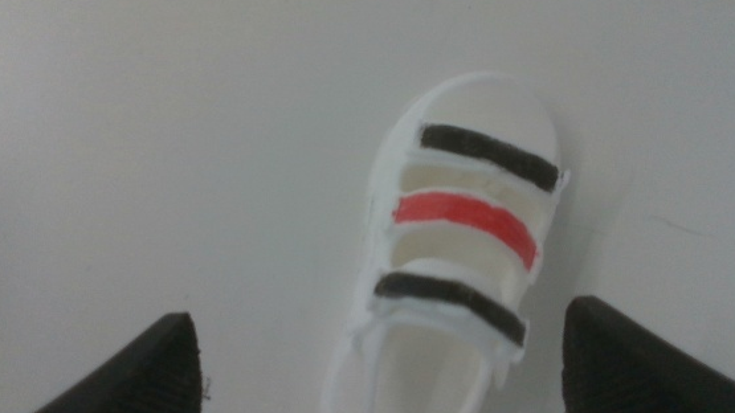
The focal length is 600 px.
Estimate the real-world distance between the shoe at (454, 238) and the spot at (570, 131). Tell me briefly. Approximately 7.2 centimetres.
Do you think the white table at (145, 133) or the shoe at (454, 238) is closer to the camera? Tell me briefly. Closer: the shoe
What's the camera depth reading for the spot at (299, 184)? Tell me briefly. Its depth is about 19.6 centimetres.
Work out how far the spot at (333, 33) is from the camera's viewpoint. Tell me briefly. Approximately 19.6 centimetres.
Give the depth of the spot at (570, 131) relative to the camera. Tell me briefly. About 19.9 centimetres from the camera.
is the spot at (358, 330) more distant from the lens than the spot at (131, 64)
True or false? false
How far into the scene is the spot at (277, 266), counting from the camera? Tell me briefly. That's 19.6 centimetres.
